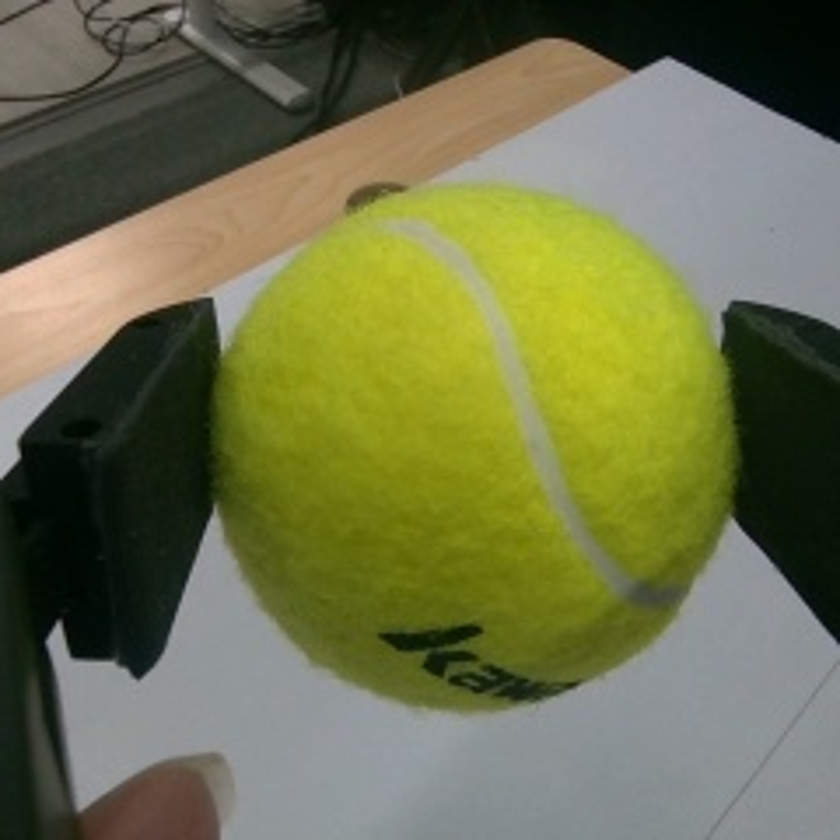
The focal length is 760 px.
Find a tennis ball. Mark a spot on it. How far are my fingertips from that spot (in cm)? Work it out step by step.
Where the fingertips would meet: pixel (453, 387), depth ≈ 10.8 cm
Tennis ball: pixel (474, 425), depth ≈ 6.5 cm
Forward = object depth - fingertip depth = 6.5 - 10.8 = -4.3 cm
Right of the fingertips ≈ 0.0 cm
Down from the fingertips ≈ 0.5 cm
Straight-line distance = √(forward² + right² + down²) = √((-4.3)² + 0.0² + 0.5²) = 4.3 cm
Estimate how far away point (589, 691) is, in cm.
25.6
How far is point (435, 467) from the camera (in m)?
0.065
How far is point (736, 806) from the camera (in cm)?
23.6
